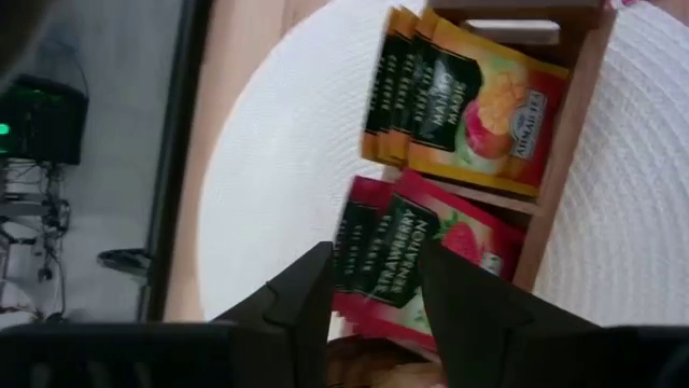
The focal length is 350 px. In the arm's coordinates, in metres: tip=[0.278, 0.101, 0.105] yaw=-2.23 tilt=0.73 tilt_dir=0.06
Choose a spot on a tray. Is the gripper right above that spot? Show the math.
Tray: at (565, 128)
Going straight down, the gripper lands at: (459, 258)
Offset right in the picture: about 0.056 m
Offset up in the picture: about 0.050 m
Picture right, in the arm's axes = (cos(yaw), sin(yaw)) = (cos(-2.23), sin(-2.23)) = (-0.612, -0.790)
Picture up, in the arm's axes = (-sin(yaw), cos(yaw)) = (0.790, -0.612)
Move = offset right * picture right + offset up * picture up = 0.056 * (-0.612, -0.790) + 0.050 * (0.790, -0.612) = (0.005, -0.075) m
Target = tip + move = (0.278, 0.101) + (0.005, -0.075) = (0.283, 0.026) m
Distance to move = sqrt(0.005^2 + (-0.075)^2) = 0.075 m
Lined up (within 0.02 m)? 0.075 >= 0.02, so no
